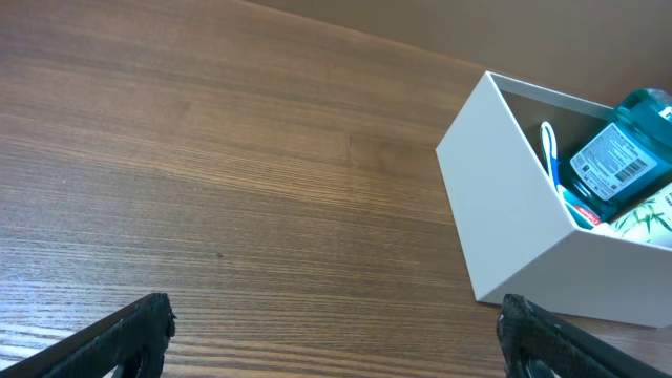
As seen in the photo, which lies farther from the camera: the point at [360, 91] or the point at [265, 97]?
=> The point at [360, 91] is more distant.
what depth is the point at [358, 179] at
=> It's roughly 32.4 centimeters from the lens.
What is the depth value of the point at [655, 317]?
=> It's 28.0 centimeters away.
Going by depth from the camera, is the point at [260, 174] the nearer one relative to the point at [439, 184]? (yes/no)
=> yes
